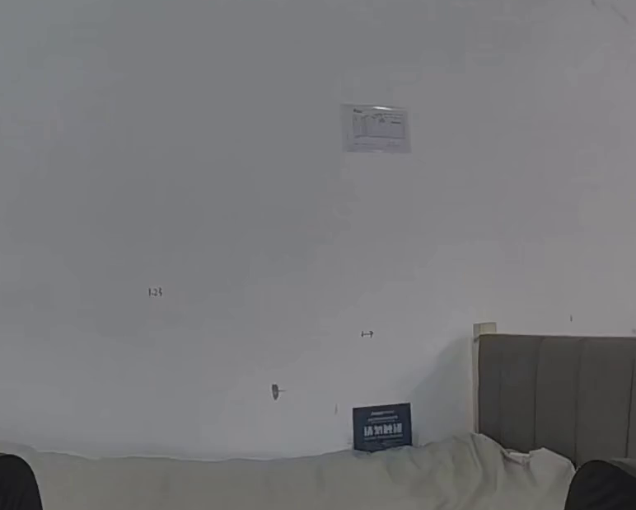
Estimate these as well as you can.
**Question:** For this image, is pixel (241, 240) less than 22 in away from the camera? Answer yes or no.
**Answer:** no

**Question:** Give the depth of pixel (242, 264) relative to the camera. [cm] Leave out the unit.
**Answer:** 131.4

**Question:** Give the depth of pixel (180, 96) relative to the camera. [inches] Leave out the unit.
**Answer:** 53.3

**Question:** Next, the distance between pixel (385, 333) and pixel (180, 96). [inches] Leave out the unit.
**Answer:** 37.6

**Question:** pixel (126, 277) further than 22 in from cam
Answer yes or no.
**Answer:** yes

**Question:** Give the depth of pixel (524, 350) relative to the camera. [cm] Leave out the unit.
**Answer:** 102.6

